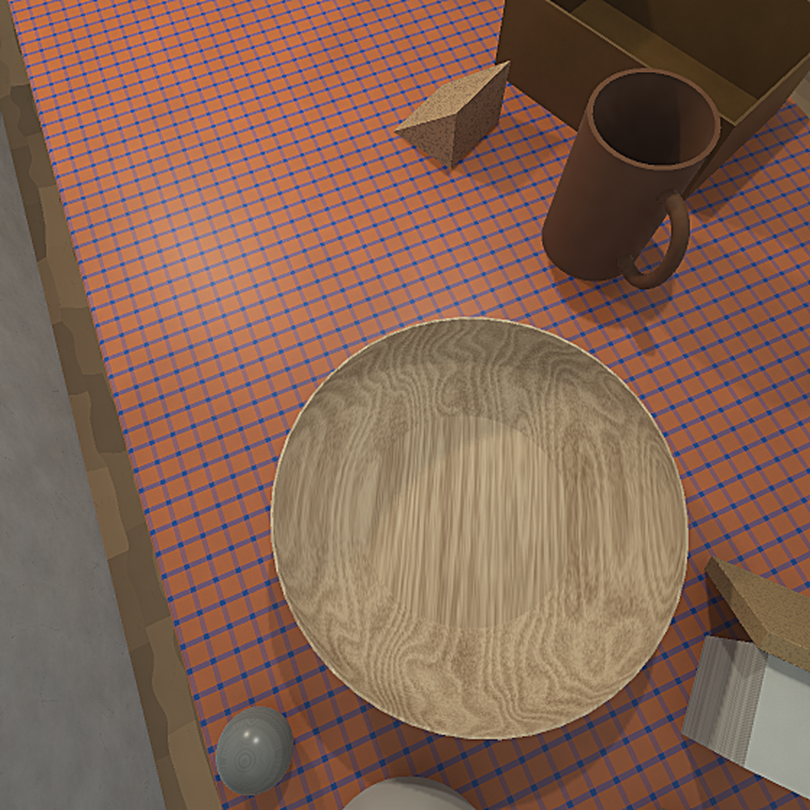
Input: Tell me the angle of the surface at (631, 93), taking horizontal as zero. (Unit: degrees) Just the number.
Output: 90
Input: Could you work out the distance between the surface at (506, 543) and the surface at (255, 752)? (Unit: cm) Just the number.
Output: 17.4
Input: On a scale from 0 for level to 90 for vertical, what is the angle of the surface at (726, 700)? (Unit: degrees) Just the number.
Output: 90
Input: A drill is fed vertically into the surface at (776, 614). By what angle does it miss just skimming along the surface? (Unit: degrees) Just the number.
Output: 31
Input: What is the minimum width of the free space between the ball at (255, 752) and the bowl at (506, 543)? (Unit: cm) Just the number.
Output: 5.1
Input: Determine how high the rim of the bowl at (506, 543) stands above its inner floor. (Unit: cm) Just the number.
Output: 5.6
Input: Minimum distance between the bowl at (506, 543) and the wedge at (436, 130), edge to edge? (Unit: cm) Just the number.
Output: 16.7
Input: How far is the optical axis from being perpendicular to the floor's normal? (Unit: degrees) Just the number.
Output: 71
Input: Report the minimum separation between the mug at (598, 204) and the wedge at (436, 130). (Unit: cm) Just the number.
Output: 8.6
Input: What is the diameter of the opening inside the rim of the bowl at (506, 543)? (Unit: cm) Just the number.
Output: 21.5
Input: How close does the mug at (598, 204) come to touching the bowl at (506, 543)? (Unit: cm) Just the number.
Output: 7.4
